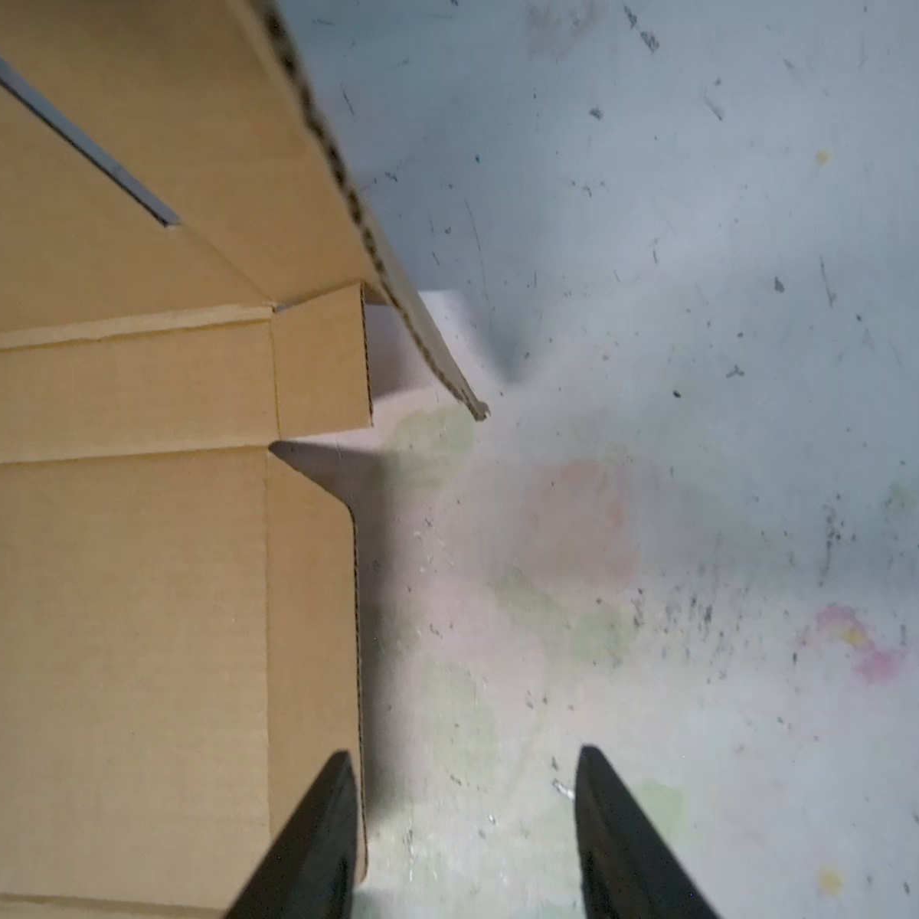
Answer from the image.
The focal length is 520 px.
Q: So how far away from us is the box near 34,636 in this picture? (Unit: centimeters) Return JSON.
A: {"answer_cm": 21.1}
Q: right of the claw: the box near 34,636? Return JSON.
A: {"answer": false}
